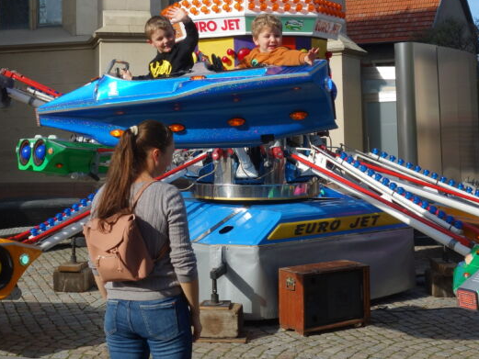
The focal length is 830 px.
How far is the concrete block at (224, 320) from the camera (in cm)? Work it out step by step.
Edge pixels: (200, 320), (243, 320)
Real size ≈ 35.0 cm
Size in pixels = 243 - 200 = 43 px
Depth = focal length · real size / size in pixels = 830 · 35.0 / 43 = 675.6 cm
